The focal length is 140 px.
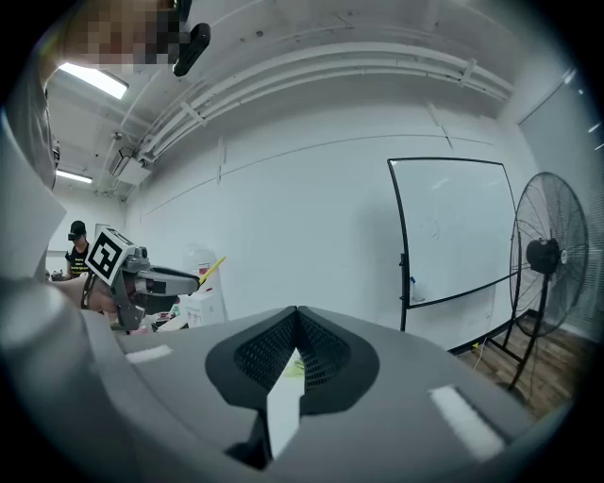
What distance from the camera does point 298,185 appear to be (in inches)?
45.62

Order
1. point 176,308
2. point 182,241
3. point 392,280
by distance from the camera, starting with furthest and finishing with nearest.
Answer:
point 182,241 → point 176,308 → point 392,280

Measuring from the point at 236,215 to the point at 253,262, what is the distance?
1.618 ft

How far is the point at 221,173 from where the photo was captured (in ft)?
4.623

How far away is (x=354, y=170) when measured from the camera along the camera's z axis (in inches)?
41.05

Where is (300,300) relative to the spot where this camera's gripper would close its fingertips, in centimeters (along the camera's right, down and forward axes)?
(-0.5, 44.9, 100.4)

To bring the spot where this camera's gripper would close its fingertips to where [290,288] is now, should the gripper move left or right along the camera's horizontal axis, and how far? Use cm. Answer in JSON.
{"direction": "left", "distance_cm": 9.1}

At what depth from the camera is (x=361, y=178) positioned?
1026mm

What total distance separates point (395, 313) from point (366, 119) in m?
1.698

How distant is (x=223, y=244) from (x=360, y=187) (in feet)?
4.519

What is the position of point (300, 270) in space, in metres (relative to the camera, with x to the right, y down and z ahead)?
(-0.012, 0.250, 1.122)

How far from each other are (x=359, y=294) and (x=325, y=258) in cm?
38.4

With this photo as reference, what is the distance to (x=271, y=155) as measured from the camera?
1248mm

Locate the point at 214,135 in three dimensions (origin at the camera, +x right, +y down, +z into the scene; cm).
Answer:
(-119.8, -142.5, 151.8)

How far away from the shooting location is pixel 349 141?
105.9 centimetres

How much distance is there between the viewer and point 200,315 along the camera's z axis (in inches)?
41.43

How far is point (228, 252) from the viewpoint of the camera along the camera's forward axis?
131.8 cm

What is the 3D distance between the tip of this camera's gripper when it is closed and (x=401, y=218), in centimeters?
81.2

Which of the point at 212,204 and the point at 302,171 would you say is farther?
the point at 212,204

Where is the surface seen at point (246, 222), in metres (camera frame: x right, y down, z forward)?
(-0.515, -0.158, 1.274)

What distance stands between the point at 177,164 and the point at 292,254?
7.940 feet

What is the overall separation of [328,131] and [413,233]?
111.8 cm

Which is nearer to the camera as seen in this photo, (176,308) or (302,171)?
(302,171)

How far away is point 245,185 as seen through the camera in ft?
4.272

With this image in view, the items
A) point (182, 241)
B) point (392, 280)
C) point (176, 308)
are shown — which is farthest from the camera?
point (182, 241)

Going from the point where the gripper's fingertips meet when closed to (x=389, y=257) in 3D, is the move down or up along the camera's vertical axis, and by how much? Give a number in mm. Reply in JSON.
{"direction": "down", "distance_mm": 80}

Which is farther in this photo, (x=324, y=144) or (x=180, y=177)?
(x=180, y=177)
